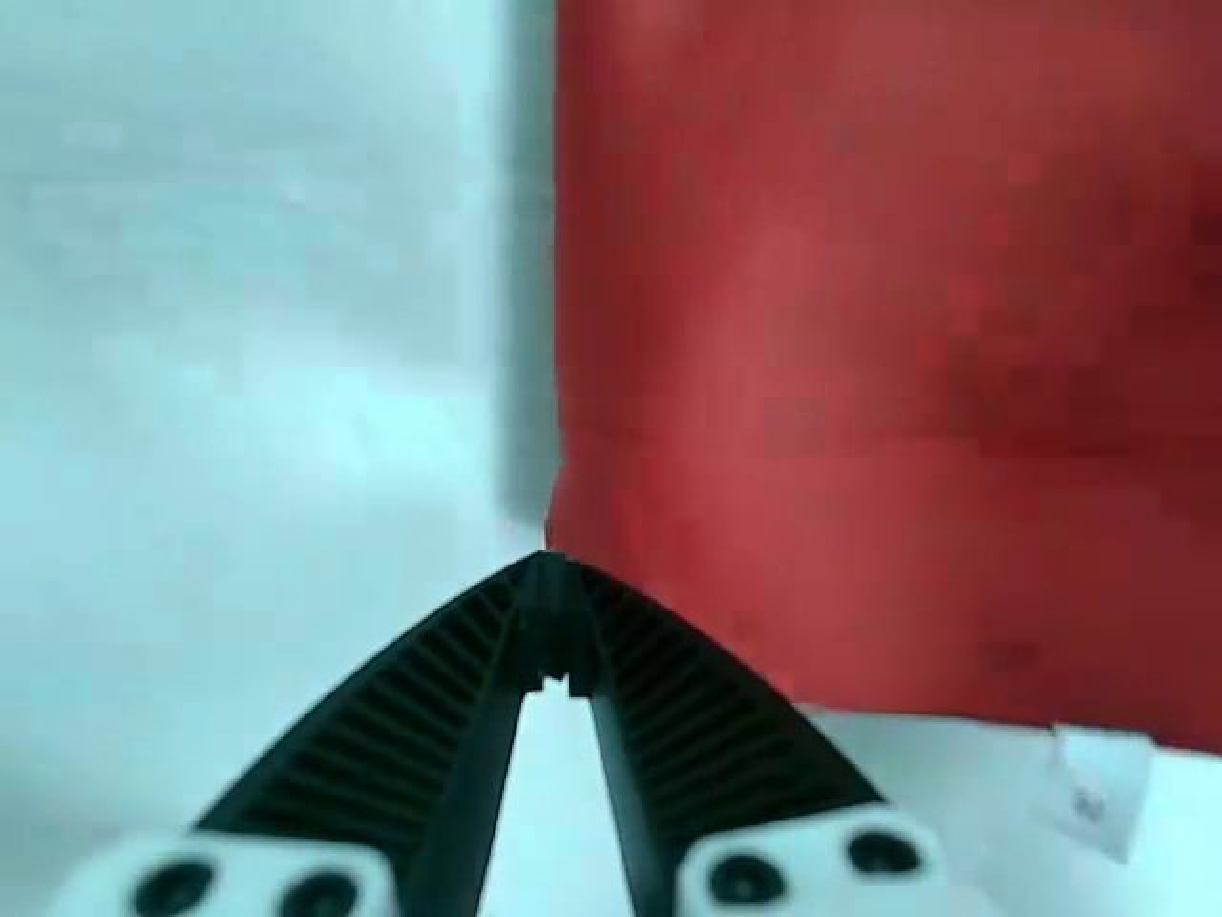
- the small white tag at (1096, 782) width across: 2.4 centimetres.
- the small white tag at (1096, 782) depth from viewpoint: 19.8 centimetres.
